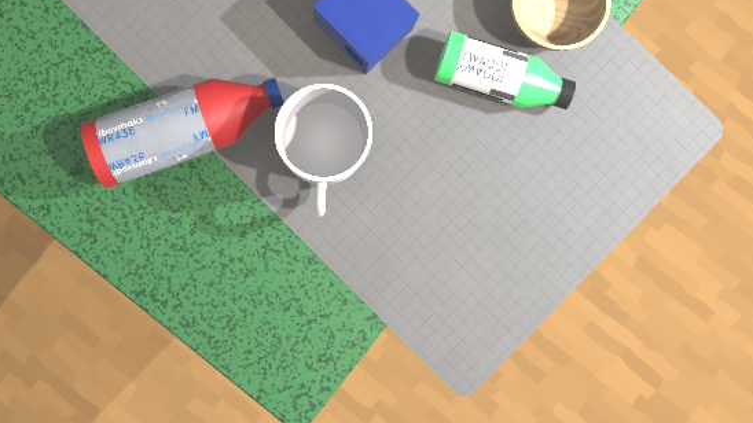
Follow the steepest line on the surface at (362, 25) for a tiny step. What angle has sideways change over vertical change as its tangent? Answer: 90°
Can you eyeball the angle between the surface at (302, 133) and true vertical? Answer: 90°
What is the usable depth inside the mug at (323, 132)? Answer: 9.7 cm
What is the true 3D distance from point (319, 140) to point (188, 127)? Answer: 14.2 cm
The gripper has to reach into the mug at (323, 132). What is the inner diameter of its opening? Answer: 8.3 cm
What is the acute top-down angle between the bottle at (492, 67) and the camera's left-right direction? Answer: 18°
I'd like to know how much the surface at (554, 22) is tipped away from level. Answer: 0°
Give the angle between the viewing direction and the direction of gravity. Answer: 3°
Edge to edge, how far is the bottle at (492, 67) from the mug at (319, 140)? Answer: 8.4 cm
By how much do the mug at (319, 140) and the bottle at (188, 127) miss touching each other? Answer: 0.7 cm
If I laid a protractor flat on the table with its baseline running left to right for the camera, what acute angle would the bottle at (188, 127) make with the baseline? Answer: 20°
